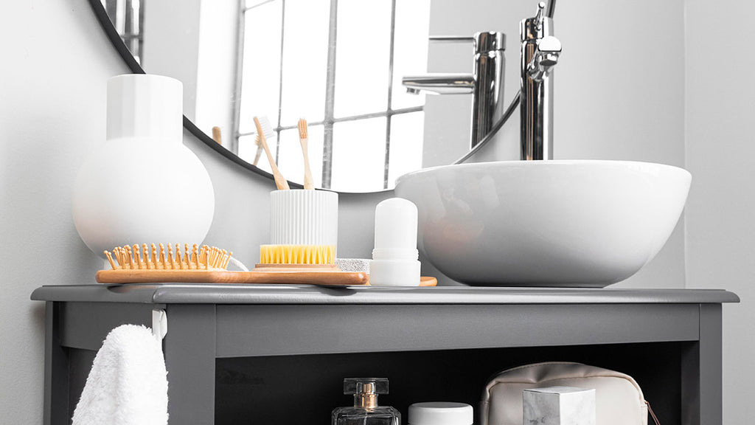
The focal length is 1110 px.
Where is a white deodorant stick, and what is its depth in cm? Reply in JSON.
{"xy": [395, 245], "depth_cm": 136.1}
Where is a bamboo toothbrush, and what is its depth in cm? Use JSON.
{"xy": [262, 134], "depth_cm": 154.6}
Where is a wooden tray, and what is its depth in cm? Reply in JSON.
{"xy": [237, 276], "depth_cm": 116.7}
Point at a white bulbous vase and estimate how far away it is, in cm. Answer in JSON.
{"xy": [142, 173], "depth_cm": 129.0}
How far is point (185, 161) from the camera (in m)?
1.33
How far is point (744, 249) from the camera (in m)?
2.01
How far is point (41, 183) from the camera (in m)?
1.37
